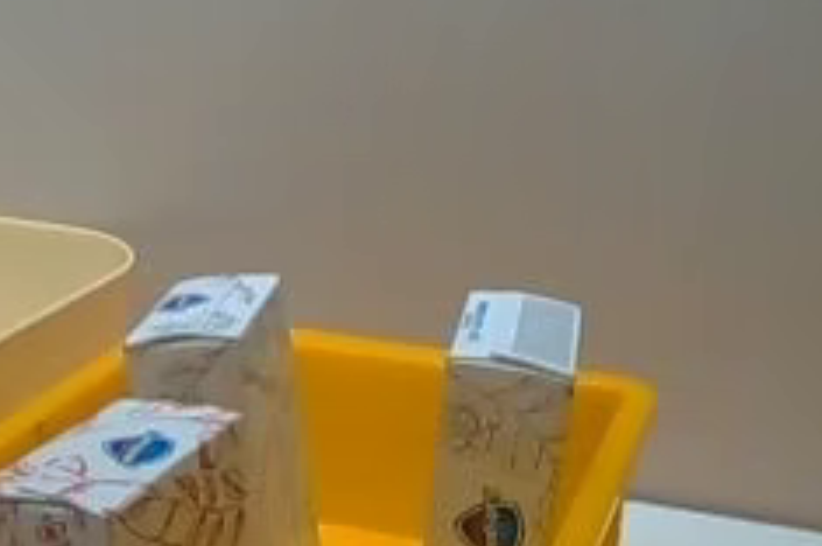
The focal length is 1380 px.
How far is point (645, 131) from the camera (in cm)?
48.6
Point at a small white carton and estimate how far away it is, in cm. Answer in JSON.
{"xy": [512, 362], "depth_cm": 37.0}
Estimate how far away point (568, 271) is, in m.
0.514
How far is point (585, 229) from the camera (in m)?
0.506
